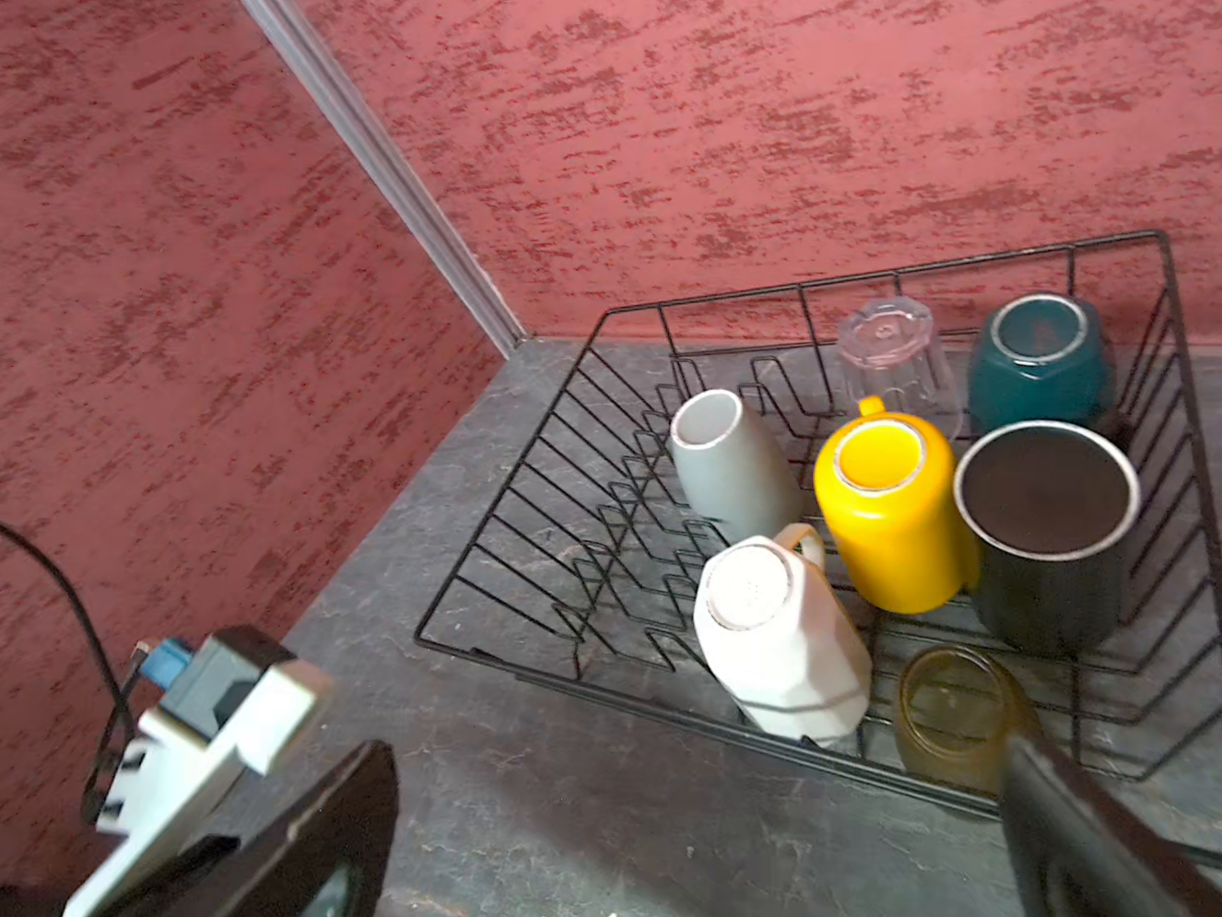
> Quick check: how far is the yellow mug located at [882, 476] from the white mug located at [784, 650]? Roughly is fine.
4 inches
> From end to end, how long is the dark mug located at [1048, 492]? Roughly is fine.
5 inches
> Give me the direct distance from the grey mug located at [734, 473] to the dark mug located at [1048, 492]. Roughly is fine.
7 inches
